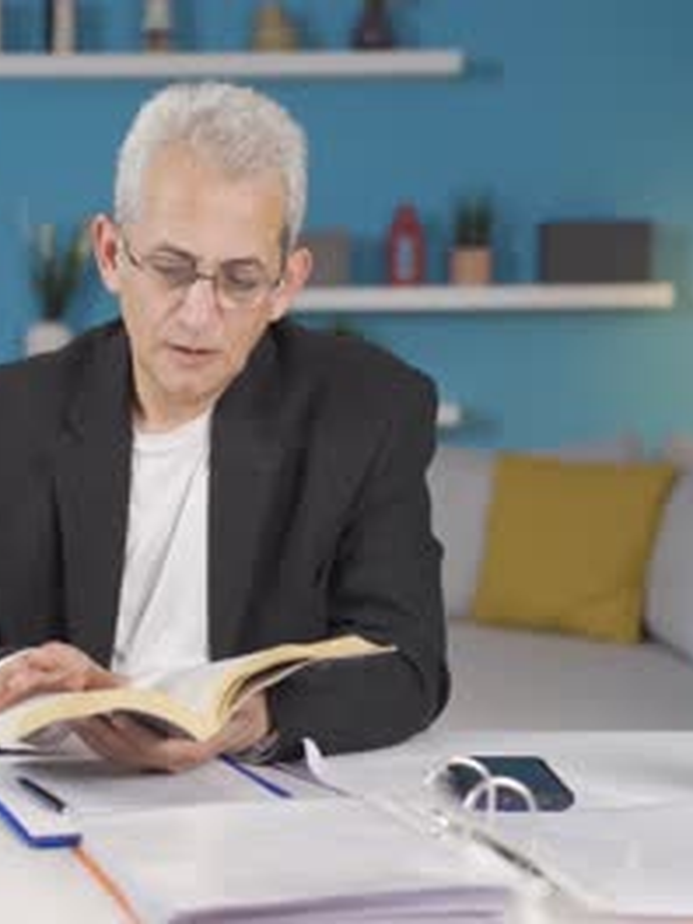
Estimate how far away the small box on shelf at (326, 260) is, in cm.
588.5
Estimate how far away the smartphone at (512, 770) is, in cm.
171.5
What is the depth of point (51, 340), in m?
5.906
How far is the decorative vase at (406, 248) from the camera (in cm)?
592.6
